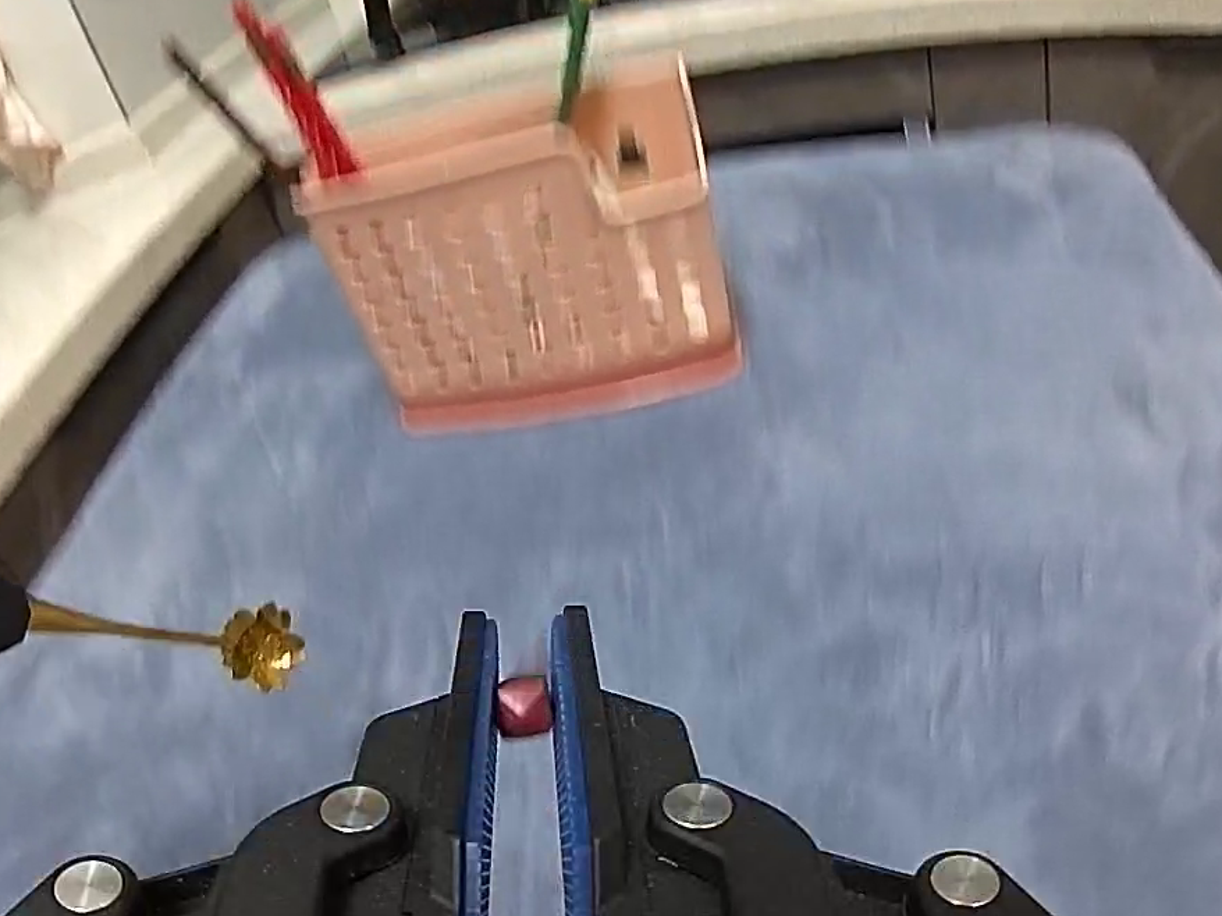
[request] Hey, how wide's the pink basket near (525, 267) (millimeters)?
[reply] 176
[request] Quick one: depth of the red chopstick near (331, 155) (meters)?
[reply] 0.409
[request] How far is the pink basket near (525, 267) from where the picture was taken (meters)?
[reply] 0.386
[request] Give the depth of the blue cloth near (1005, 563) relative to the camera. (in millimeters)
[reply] 296
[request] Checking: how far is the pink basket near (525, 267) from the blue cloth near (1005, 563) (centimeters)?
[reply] 24.2
